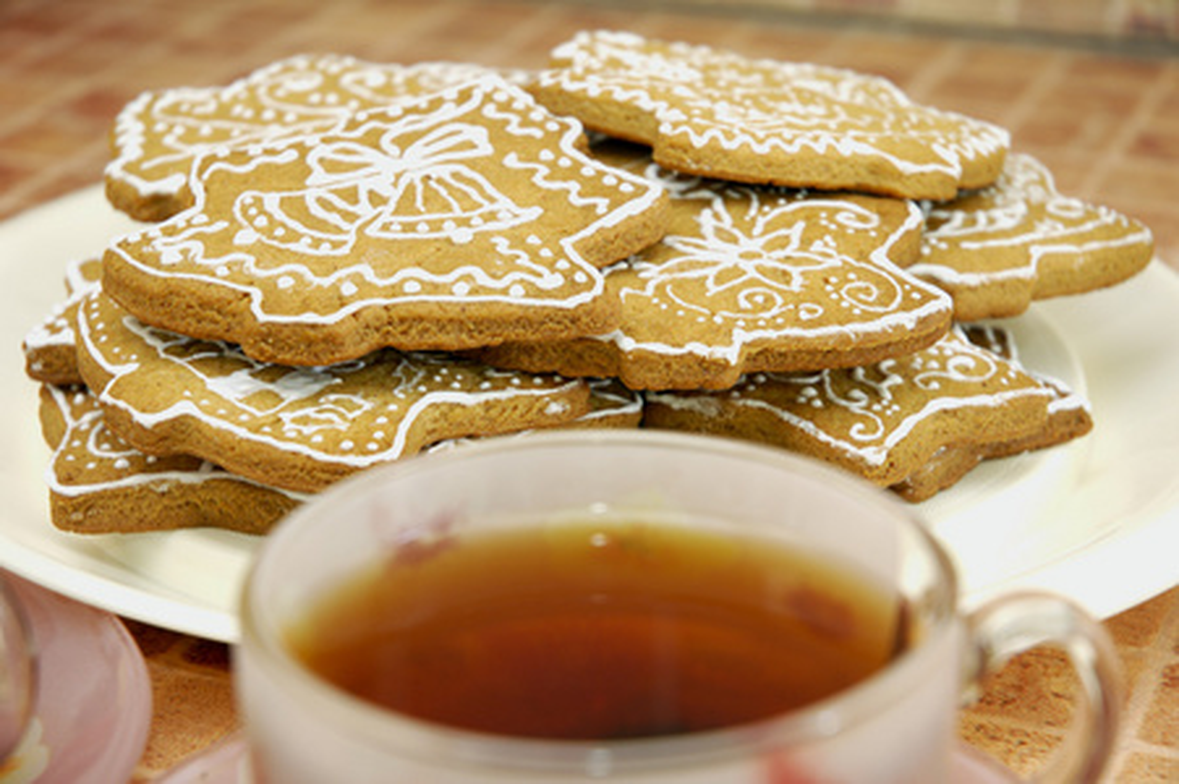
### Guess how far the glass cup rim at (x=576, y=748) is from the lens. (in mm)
295 millimetres

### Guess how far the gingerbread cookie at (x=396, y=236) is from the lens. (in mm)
459 millimetres

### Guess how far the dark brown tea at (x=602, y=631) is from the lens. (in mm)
327 millimetres

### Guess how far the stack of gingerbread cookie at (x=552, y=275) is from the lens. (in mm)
444 millimetres

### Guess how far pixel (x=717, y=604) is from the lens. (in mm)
331 millimetres

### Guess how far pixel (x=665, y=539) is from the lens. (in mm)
338 millimetres

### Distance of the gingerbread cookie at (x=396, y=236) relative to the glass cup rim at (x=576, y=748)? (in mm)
182 millimetres

